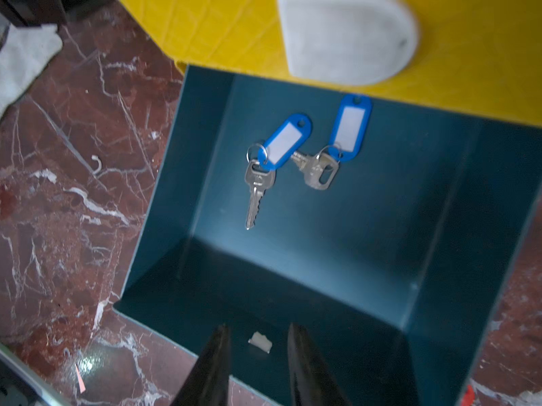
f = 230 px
Going 10 inches along the direction the fingers point: short of the blue-tagged key at pixel (291, 134) still? -> no
The blue-tagged key at pixel (291, 134) sits on which side of the fingers, left or right? -> right
